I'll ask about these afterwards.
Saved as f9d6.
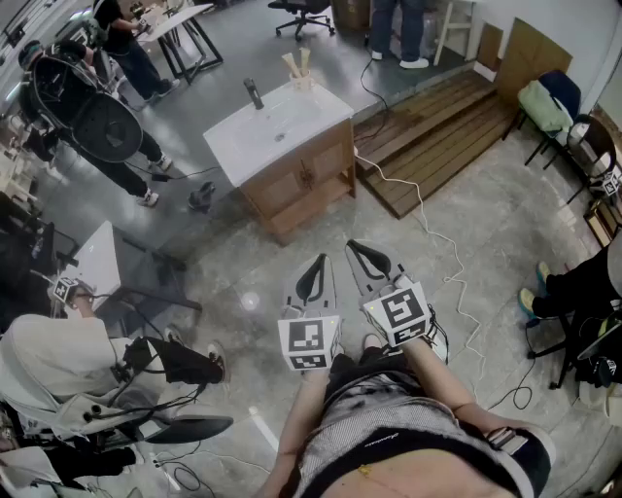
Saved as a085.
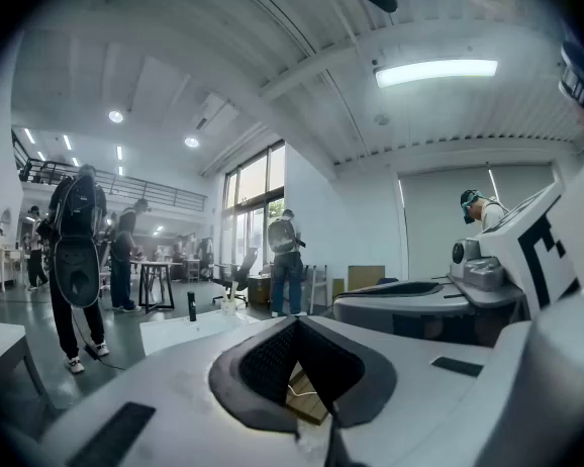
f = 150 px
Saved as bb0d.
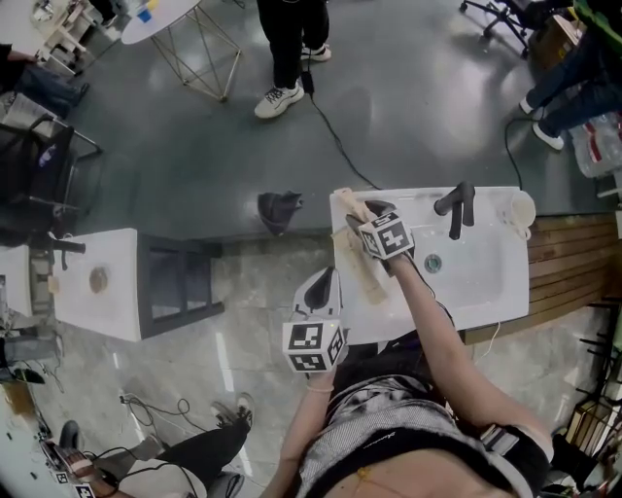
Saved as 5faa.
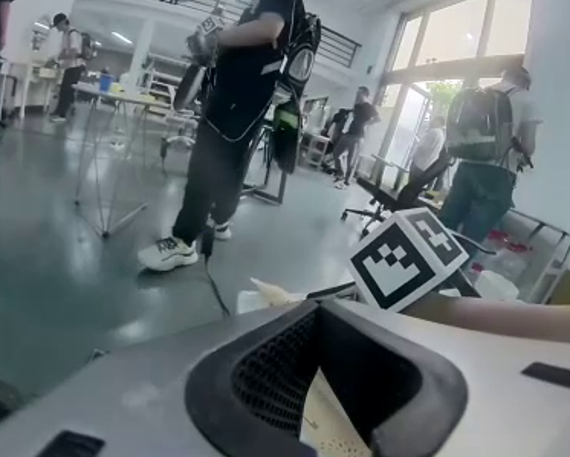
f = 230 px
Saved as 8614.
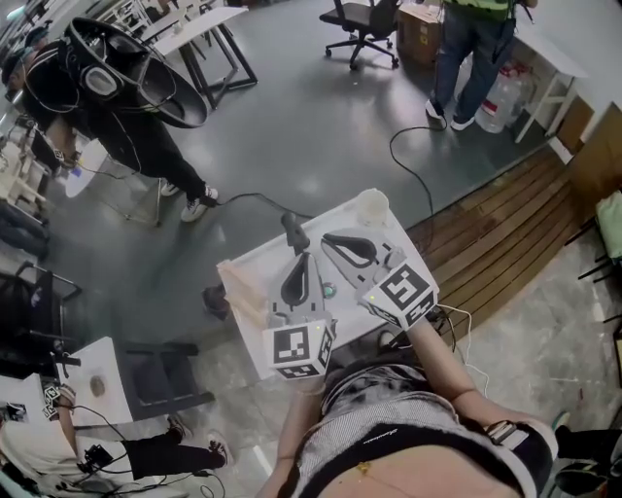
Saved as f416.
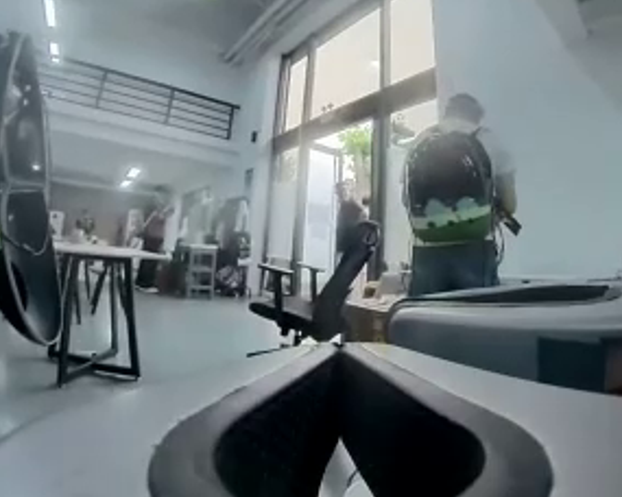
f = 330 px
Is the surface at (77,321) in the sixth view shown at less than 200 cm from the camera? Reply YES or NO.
NO
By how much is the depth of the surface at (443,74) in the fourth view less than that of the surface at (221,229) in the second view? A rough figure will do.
304 cm
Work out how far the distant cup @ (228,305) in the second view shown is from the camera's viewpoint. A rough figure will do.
88 cm
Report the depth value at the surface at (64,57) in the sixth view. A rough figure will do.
429 cm
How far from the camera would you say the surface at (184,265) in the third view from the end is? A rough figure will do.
106 cm
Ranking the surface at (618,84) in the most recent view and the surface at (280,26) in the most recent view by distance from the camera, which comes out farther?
the surface at (280,26) in the most recent view
